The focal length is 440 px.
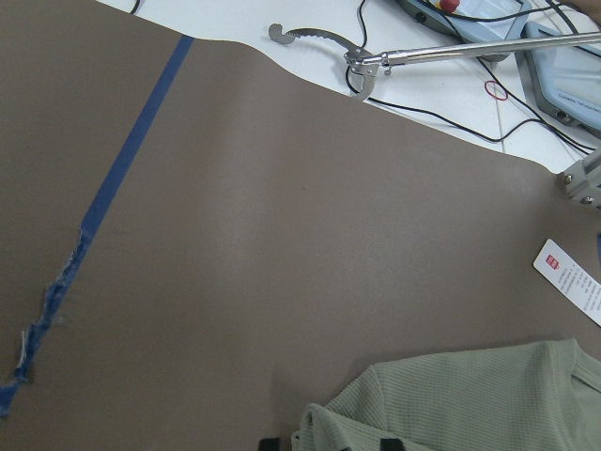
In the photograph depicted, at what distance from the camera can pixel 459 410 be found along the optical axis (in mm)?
270

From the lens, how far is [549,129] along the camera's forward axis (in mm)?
671

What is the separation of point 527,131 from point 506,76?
117 millimetres

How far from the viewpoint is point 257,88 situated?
1.168 ft

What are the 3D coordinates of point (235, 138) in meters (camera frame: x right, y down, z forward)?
(-0.049, -0.066, 0.323)

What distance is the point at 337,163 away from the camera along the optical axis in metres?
0.343

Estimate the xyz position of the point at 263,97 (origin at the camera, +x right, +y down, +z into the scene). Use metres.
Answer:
(-0.030, -0.106, 0.353)

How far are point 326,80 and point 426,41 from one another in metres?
0.233

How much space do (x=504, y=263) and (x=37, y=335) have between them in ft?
1.055

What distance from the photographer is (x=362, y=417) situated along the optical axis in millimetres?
247

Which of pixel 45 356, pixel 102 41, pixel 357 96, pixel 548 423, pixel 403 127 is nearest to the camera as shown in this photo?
pixel 45 356

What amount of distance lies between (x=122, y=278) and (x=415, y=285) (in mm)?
192

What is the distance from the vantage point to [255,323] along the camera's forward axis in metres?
0.257

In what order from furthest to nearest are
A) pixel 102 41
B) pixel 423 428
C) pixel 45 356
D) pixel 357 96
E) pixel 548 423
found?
pixel 357 96 > pixel 102 41 > pixel 548 423 > pixel 423 428 > pixel 45 356

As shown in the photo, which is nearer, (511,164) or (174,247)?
(174,247)

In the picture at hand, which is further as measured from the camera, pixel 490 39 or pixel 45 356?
pixel 490 39

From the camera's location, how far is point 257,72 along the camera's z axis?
36.5cm

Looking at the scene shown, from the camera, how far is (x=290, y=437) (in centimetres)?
23.2

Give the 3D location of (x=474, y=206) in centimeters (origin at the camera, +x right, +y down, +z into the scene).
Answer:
(14.6, -1.8, 36.8)

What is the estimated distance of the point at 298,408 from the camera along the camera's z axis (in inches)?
9.47

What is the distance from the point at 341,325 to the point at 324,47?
1.441 ft

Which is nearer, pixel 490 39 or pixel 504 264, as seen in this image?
pixel 504 264

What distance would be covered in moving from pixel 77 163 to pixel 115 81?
0.254ft
